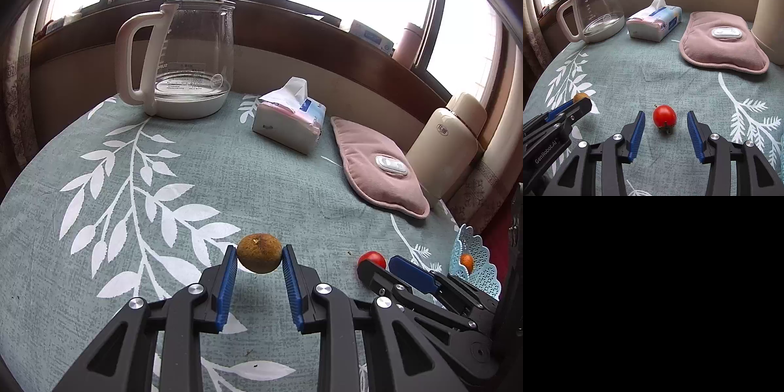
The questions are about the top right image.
**How wide should I open the fingers to get around the red tomato at pixel <664, 116>? In cm, please.**
around 2.5 centimetres

**Find the distance between the red tomato at pixel <664, 116> and the camera. In cm, please.**
around 12.2 centimetres

